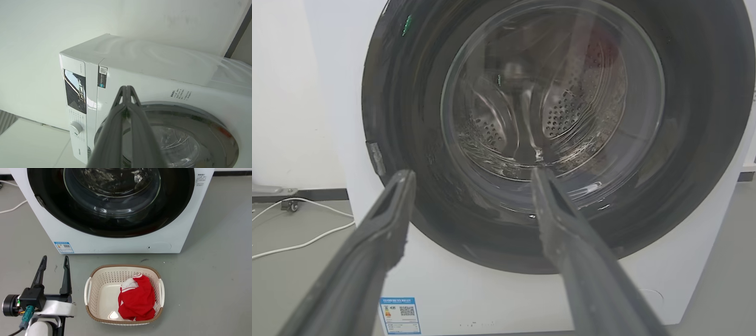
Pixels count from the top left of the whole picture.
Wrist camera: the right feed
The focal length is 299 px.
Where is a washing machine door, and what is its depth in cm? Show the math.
Location: (705, 102)
Edge pixels: (362, 112), (749, 112)
Apparent size = 749 − 362 = 387 px
Actual size ≈ 48.5 cm
Distance = focal length × actual size / apparent size = 299 × 48.5 / 387 = 37.5 cm
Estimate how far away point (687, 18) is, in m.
0.329
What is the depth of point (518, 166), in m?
0.492
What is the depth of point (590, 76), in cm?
42.7
